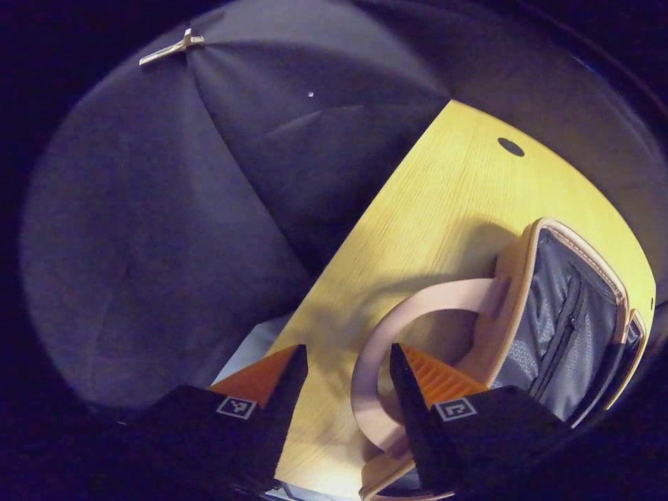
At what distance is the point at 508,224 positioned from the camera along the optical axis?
200 millimetres

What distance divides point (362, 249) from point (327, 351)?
0.339ft

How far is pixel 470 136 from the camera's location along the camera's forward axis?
10.54 inches

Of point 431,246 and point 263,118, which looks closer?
point 431,246

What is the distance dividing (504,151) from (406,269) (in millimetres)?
310

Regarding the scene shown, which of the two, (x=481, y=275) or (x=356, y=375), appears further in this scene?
(x=481, y=275)

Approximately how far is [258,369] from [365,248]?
0.140m

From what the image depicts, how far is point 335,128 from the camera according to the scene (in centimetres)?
35.7

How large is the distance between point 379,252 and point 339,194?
0.212 meters

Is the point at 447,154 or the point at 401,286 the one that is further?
the point at 447,154

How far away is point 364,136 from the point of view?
36.8 cm

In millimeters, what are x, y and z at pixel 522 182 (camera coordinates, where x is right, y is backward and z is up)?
(278, -228, 119)

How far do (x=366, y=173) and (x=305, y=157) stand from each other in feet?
0.369

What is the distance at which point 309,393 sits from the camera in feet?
0.475

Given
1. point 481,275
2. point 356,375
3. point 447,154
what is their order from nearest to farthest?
1. point 356,375
2. point 481,275
3. point 447,154

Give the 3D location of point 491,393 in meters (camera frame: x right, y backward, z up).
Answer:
(0.066, -0.058, -0.070)

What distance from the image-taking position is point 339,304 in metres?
0.176

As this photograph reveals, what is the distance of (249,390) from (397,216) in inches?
7.82

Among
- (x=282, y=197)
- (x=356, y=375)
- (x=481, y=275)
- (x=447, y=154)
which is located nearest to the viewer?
(x=356, y=375)

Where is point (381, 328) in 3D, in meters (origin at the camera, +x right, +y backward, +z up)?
(0.030, -0.132, -0.057)

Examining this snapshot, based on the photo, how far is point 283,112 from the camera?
0.299 meters

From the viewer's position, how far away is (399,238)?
198mm

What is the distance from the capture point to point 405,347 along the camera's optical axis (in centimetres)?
12.9
